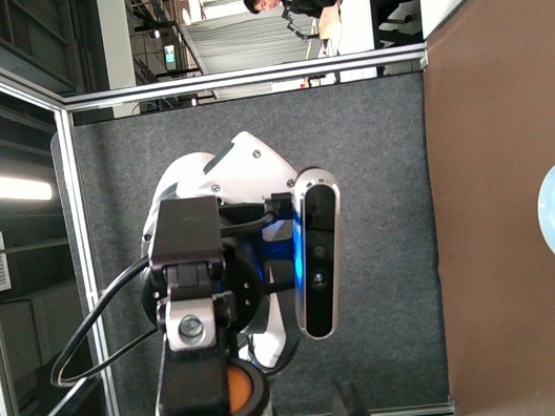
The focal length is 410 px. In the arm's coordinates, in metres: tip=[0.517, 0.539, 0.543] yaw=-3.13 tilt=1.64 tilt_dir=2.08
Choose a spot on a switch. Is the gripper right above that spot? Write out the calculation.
Switch: at (241, 387)
Spot straight below the gripper: (224, 391)
Offset right in the image ~ 0.016 m
Offset up in the image ~ -0.012 m
Image right, in the arm's axes = (cos(yaw), sin(yaw)) = (cos(-3.13), sin(-3.13)) = (-1.000, -0.012)
Image up, in the arm's axes = (-sin(yaw), cos(yaw)) = (0.012, -1.000)
Move = offset right * image right + offset up * image up = 0.016 * (-1.000, -0.012) + (-0.012) * (0.012, -1.000) = (-0.016, 0.012) m
Target = tip + move = (0.517, 0.539) + (-0.016, 0.012) = (0.501, 0.551) m
Length of the move = sqrt((-0.016)**2 + 0.012**2) = 0.02000 m
Lined up (within 0.02 m)? 0.02000 >= 0.02, so no
